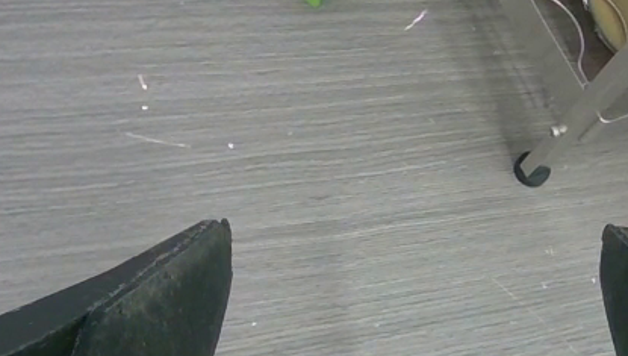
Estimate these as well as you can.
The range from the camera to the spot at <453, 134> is 0.42 meters.
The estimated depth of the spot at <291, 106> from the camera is 0.42 meters.
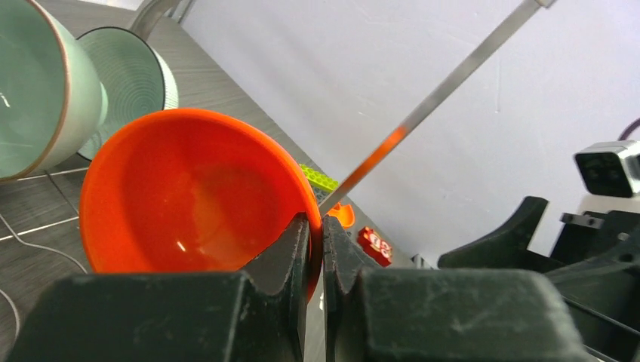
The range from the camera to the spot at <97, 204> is 0.15 meters.
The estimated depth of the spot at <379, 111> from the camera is 0.62 meters.
